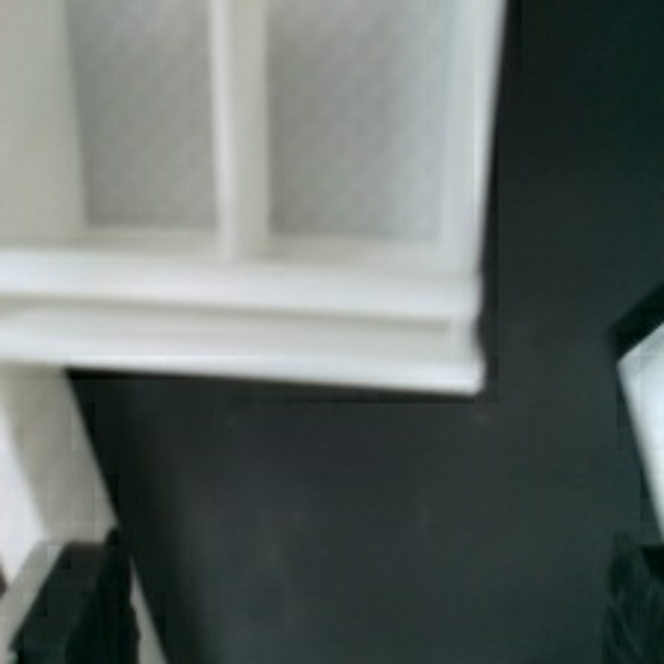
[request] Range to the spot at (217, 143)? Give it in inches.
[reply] 6.2in
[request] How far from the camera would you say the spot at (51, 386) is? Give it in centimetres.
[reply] 17.0cm
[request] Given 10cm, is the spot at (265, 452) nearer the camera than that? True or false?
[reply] false
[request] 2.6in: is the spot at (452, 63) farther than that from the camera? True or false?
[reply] true
